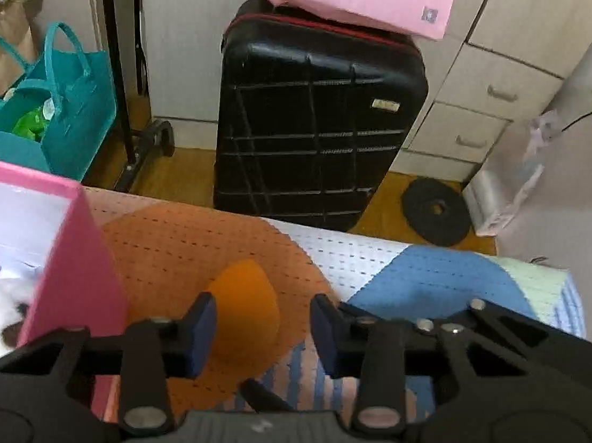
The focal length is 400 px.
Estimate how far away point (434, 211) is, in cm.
111.0
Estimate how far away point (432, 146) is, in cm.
106.1
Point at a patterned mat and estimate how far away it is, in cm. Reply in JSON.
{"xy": [431, 275], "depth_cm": 24.2}
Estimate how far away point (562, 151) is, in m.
0.819
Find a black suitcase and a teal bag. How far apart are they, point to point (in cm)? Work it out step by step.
Black suitcase: at (319, 115), depth ≈ 67.6 cm
Teal bag: at (57, 110), depth ≈ 67.4 cm
Offset in the image plane ≈ 49.0 cm
Depth offset = 67.6 - 67.4 = 0.2 cm
Distance = √(offset in the image plane² + depth offset²) = √(49.0² + 0.2²) = 49.0 cm
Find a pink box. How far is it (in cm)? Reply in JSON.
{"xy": [79, 286], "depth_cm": 12.1}
